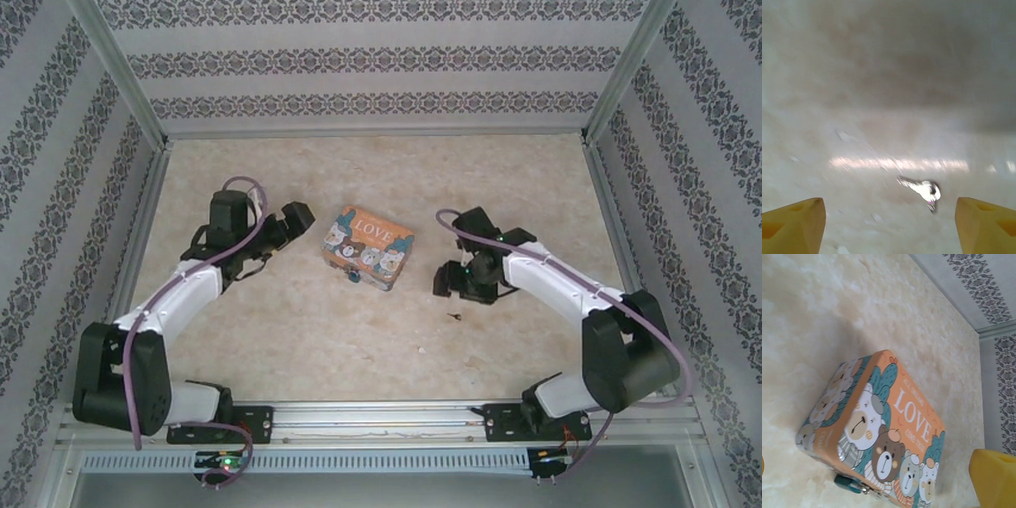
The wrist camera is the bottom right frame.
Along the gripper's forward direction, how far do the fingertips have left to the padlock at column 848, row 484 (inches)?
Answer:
3.5 inches
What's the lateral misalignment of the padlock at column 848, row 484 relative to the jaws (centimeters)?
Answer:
Left: 1.9 centimeters
